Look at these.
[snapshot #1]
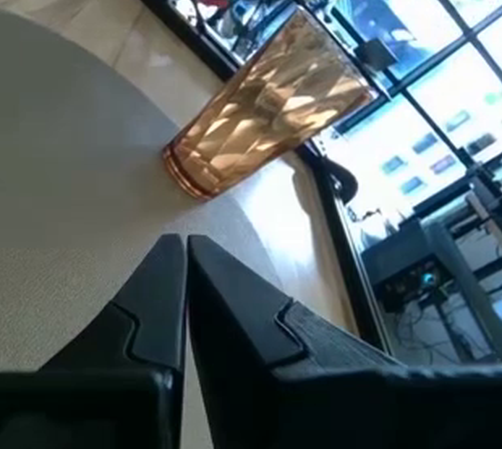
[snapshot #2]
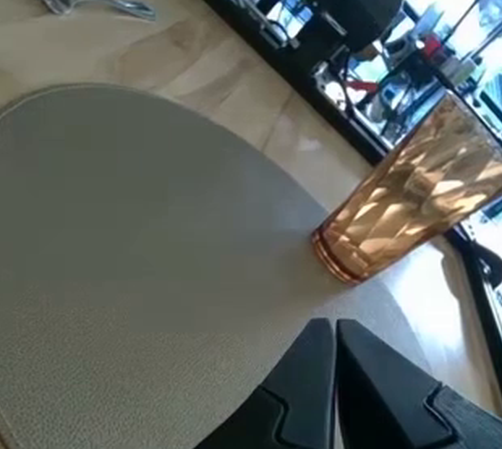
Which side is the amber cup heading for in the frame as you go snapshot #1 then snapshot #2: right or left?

Right

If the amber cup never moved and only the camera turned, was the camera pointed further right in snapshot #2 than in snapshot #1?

No

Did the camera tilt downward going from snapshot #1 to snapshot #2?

No

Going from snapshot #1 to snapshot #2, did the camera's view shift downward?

No

